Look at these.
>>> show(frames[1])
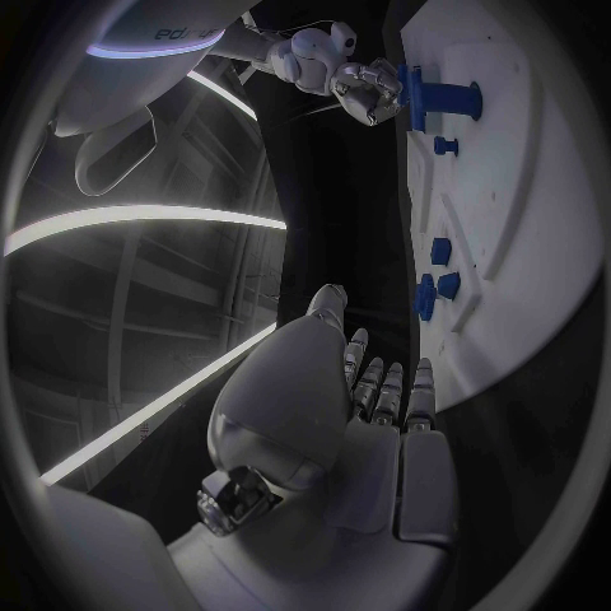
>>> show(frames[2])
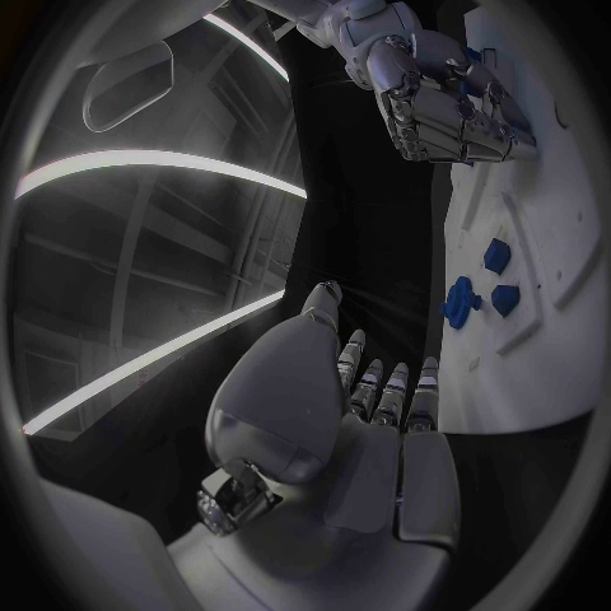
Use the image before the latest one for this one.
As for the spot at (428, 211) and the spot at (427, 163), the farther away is the spot at (428, 211).
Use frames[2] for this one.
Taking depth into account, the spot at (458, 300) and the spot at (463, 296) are 0.011 metres apart.
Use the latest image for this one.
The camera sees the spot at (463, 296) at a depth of 0.153 metres.
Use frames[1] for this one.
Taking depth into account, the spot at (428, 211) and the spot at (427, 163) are 0.057 metres apart.
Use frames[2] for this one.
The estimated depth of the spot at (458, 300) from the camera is 0.163 metres.
